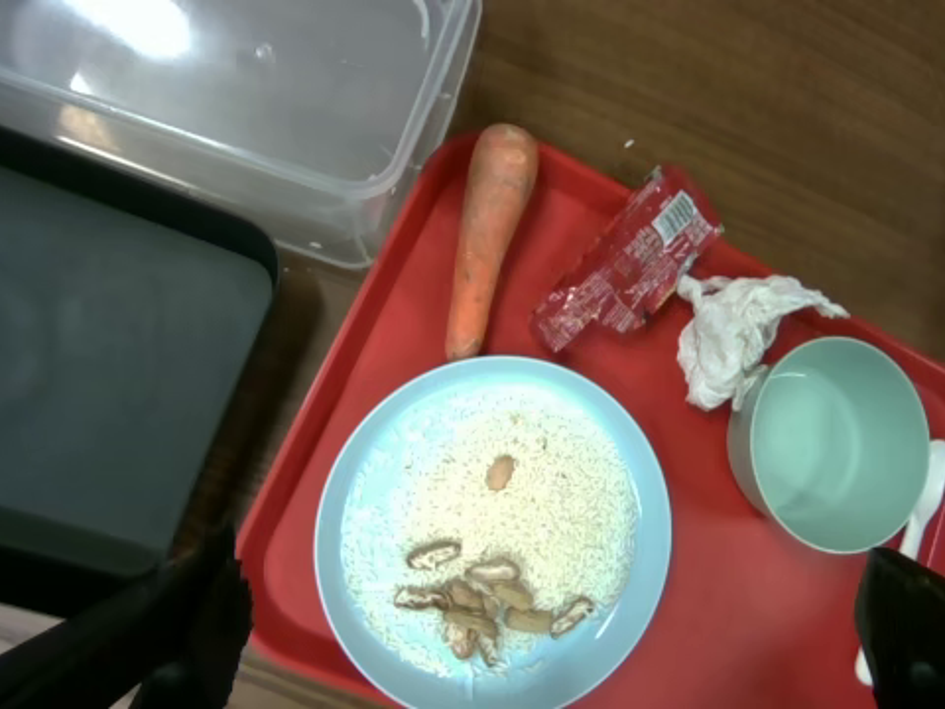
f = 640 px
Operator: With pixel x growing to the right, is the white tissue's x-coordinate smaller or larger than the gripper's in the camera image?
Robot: larger
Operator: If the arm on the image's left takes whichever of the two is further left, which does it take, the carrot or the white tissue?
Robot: the carrot
